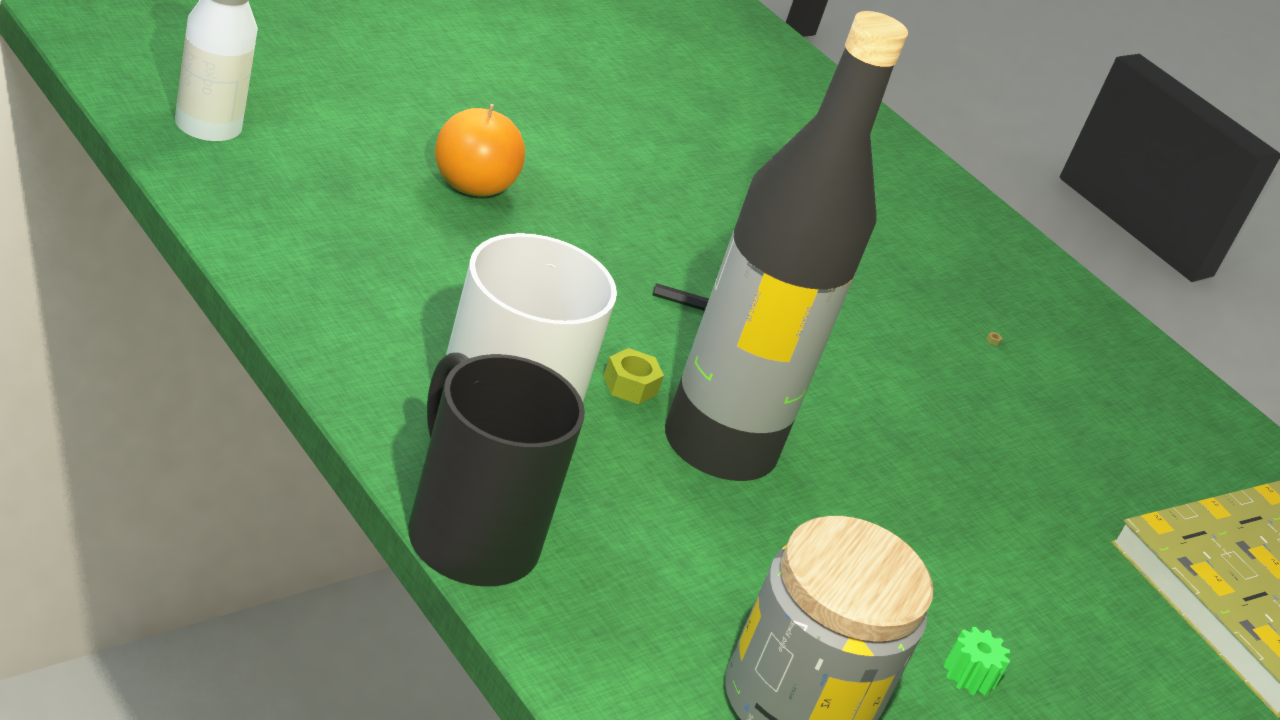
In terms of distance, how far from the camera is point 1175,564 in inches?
44.52

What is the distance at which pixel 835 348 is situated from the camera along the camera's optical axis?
49.59 inches

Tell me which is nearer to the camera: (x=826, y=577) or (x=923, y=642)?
(x=826, y=577)

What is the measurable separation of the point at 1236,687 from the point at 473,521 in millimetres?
483

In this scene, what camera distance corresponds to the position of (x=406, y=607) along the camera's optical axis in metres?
2.034

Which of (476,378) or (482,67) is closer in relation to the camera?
(476,378)

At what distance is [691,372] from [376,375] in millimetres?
194

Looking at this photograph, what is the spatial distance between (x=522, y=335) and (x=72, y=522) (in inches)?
34.49

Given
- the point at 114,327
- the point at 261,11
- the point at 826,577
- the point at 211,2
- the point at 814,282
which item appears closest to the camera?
the point at 826,577

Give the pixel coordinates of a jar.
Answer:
(830, 625)

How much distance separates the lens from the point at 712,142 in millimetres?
1449

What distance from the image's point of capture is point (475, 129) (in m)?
1.255

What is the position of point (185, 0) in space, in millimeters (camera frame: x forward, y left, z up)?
(1403, 357, 282)

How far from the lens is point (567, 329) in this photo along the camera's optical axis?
1013 mm

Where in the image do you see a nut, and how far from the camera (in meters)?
(633, 376), 1.141 meters

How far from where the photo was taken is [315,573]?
2002mm

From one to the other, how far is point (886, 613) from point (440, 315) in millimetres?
406

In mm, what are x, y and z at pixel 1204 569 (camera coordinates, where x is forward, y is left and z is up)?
(1135, -359, -133)

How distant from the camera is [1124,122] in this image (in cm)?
319.8
